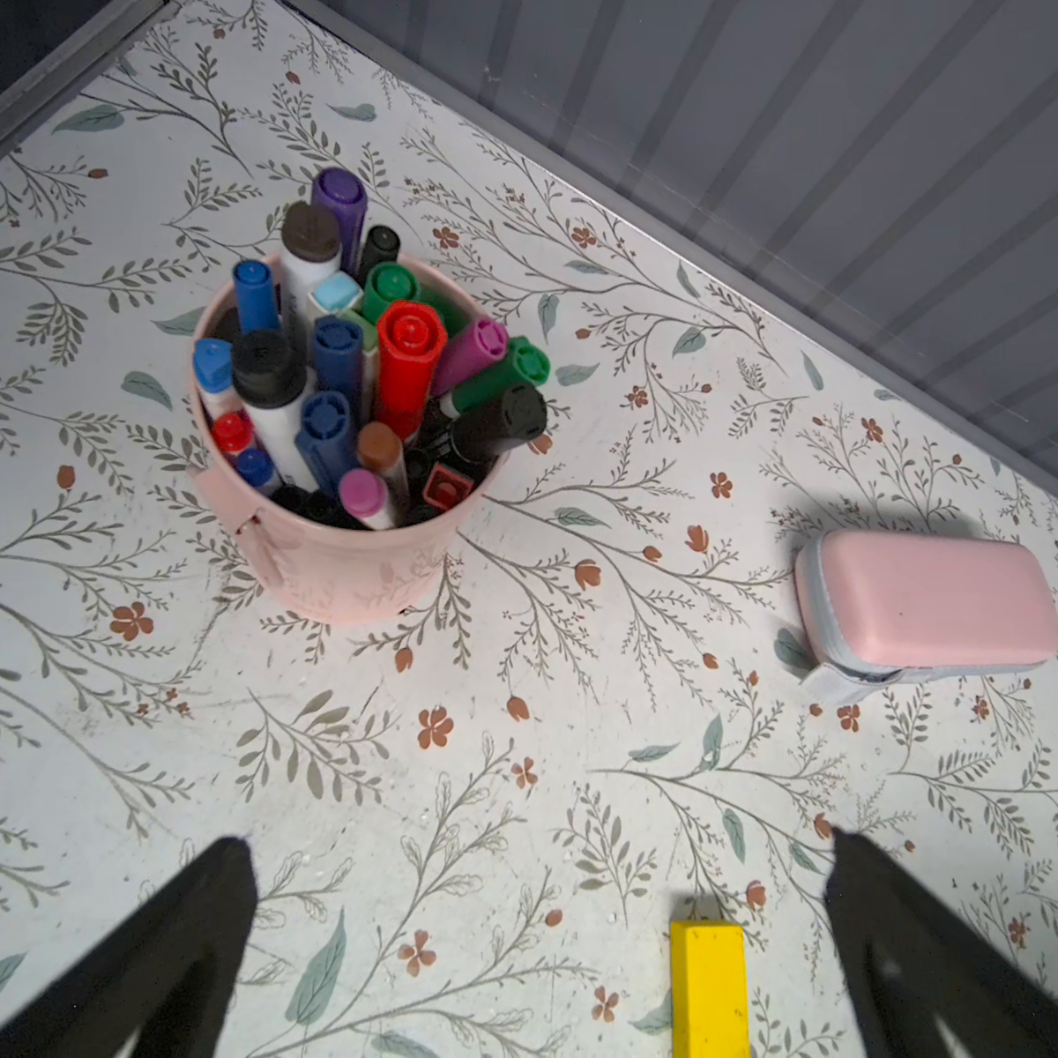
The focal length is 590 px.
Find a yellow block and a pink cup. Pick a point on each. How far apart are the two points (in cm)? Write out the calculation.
Yellow block: pixel (710, 972), depth: about 24.8 cm
Pink cup: pixel (339, 575), depth: about 19.0 cm
Gap in the image plane: about 21.0 cm
Depth gap = 24.8 - 19.0 = 5.8 cm
Total distance = sqrt(gap in the image plane^2 + depth gap^2) = sqrt(21.0^2 + 5.8^2) = 21.8 cm
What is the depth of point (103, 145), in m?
0.290
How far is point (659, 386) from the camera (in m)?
0.362
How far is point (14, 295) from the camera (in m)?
0.255
